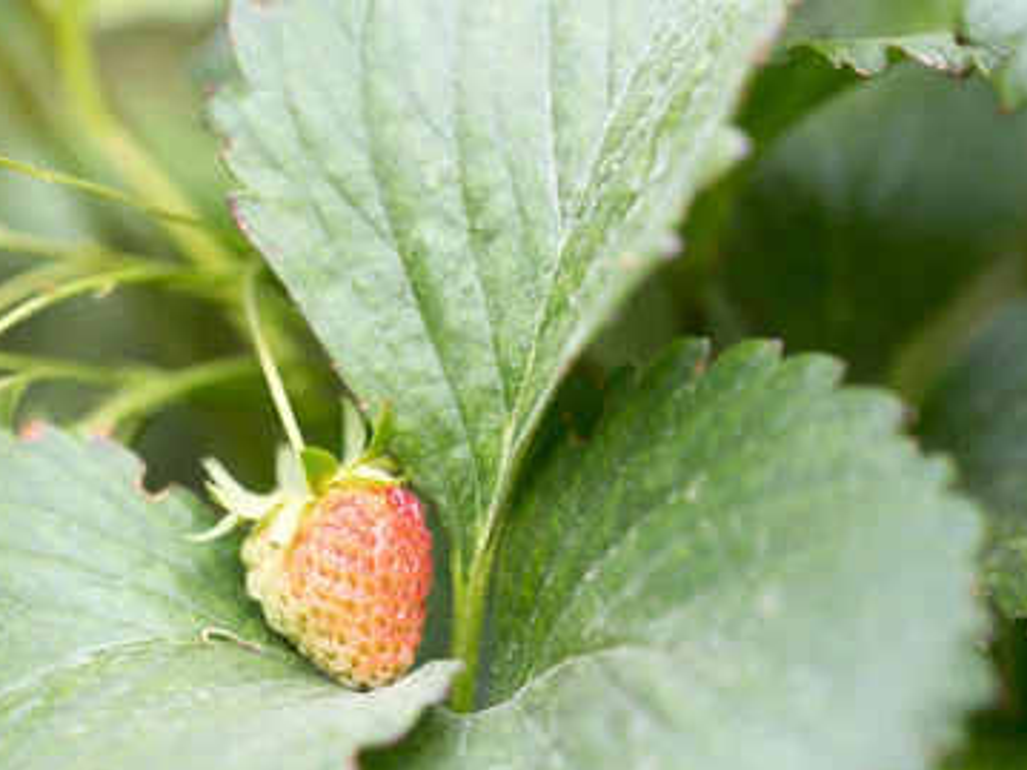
| distance the green leaf at (x=30, y=688) to the strawberry at (x=338, y=559) | 3.4cm |
| width of the strawberry at (x=338, y=559) in scene | 2.0cm |
| lens-to-strawberry at (x=338, y=559) distance | 26.8cm |
| the strawberry calyx at (x=304, y=479) end-to-end length | 2.3cm |
